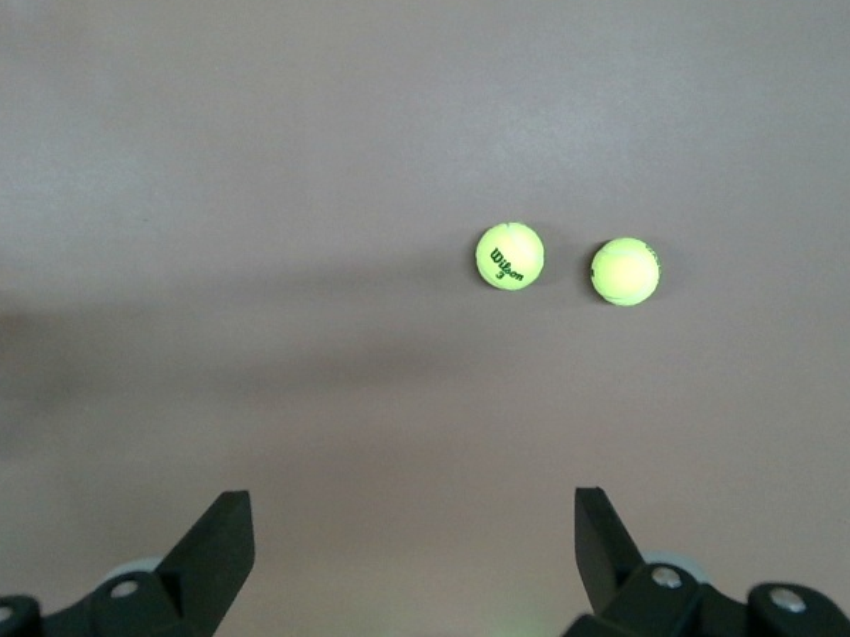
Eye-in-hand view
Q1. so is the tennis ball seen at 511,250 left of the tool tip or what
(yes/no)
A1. No.

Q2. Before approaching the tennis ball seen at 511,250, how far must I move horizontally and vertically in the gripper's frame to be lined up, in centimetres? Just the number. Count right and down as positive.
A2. (7.2, -6.4)

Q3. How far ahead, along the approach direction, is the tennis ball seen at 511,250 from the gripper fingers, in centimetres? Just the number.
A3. 36.8

